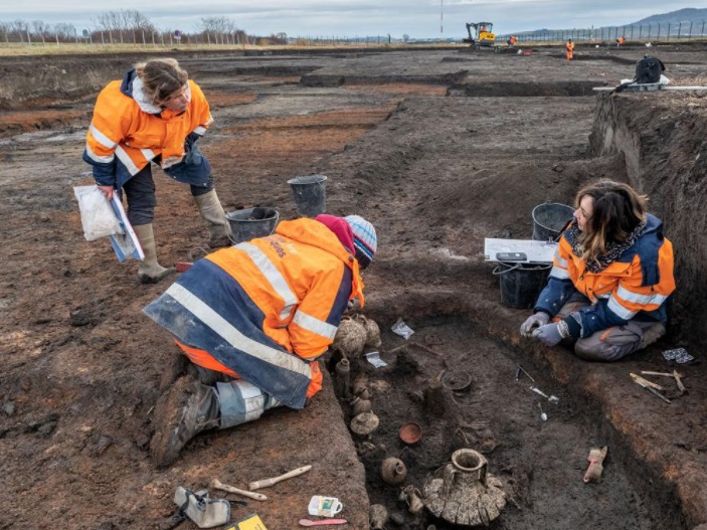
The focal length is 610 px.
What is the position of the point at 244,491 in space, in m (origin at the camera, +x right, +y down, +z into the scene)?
(-0.54, 1.14, 3.22)

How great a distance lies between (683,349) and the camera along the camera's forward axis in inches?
174

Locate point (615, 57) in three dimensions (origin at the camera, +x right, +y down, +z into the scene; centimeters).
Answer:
(1259, -992, 2819)

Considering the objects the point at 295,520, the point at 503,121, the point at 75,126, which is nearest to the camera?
the point at 295,520

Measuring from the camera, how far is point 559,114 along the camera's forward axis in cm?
1374

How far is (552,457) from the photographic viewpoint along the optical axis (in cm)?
403

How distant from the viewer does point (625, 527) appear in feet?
11.4

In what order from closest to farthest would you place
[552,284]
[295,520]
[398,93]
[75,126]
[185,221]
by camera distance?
[295,520] → [552,284] → [185,221] → [75,126] → [398,93]

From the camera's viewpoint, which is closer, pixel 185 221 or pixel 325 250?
pixel 325 250

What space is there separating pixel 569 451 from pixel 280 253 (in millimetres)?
2307

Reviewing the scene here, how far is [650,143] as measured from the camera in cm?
621

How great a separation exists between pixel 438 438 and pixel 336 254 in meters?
1.55

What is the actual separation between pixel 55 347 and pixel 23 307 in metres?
1.02

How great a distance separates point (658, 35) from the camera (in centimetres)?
5933

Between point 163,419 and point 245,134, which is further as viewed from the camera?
point 245,134

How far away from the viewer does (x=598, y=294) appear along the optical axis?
14.3 feet

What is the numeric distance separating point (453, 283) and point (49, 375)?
11.4 feet

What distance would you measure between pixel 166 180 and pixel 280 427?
24.3 feet

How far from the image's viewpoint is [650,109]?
22.0ft

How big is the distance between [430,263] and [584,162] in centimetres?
292

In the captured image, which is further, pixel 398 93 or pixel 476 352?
pixel 398 93

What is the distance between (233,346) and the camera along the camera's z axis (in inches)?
136

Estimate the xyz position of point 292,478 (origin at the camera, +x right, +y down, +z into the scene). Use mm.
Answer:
(-316, 1122, 3347)
